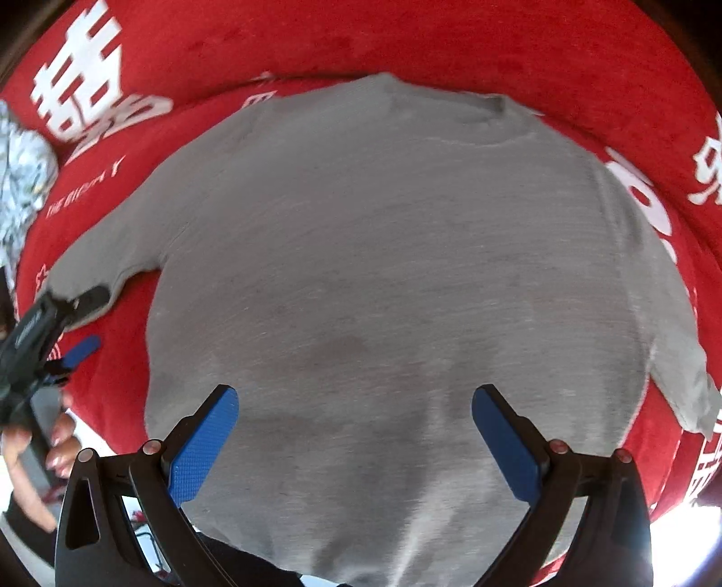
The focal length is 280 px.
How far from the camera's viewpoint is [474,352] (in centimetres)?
16.5

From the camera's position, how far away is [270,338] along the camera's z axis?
17.6cm

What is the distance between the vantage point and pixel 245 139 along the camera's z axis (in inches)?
7.79

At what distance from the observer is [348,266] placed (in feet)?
0.589

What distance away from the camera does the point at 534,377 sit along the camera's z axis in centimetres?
15.7

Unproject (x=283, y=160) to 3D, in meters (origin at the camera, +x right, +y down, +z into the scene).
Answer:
(-0.056, -0.113, 0.189)

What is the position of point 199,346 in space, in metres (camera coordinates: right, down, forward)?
(-0.112, 0.026, 0.177)

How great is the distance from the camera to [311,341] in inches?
6.92

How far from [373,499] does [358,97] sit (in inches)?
12.37

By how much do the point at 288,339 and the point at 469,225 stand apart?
0.144 metres

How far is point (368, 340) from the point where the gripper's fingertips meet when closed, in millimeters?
48

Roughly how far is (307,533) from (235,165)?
30.0 centimetres

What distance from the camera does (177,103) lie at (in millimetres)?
235

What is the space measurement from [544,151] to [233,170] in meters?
0.267

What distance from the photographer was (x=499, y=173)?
7.01 inches

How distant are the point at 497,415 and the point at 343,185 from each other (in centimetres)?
16.9

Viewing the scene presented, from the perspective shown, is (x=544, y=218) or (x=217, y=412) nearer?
(x=217, y=412)

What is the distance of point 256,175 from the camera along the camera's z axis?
190 millimetres

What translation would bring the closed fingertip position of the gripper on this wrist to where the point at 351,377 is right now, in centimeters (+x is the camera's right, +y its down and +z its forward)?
(-0.4, 0.6, 4.3)

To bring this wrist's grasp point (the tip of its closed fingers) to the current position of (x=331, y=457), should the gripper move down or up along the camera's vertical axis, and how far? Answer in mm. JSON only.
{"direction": "down", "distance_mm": 60}

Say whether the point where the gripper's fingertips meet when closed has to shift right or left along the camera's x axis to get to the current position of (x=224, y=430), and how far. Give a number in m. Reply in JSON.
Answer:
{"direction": "left", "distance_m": 0.052}

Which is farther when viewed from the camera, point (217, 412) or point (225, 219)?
point (225, 219)

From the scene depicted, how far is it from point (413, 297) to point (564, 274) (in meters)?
0.121

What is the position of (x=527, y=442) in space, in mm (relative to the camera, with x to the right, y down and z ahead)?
(51, 40, 66)
